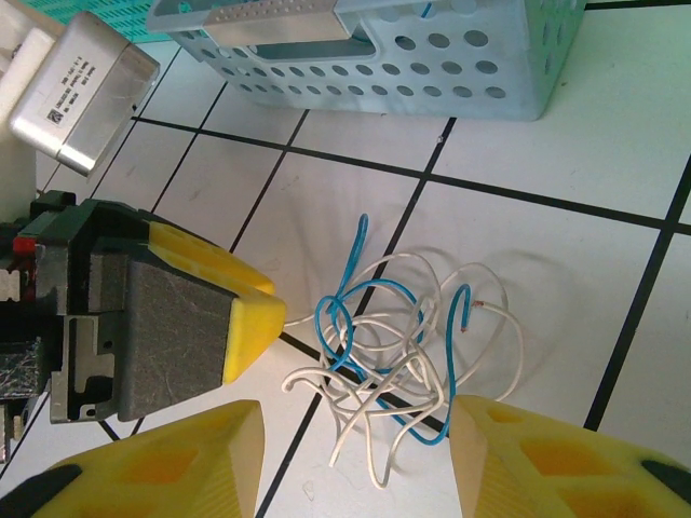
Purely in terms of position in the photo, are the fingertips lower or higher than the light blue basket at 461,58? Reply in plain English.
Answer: In the photo, the fingertips appear lower than the light blue basket at 461,58.
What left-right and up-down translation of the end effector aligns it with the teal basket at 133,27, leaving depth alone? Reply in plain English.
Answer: Just 20.1 centimetres to the left and 9.4 centimetres up.
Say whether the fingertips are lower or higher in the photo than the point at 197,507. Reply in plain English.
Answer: The fingertips are higher in the photo.
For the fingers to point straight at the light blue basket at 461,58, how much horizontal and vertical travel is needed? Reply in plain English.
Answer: Move 4.2 centimetres to the right and 7.0 centimetres up to align with the light blue basket at 461,58.
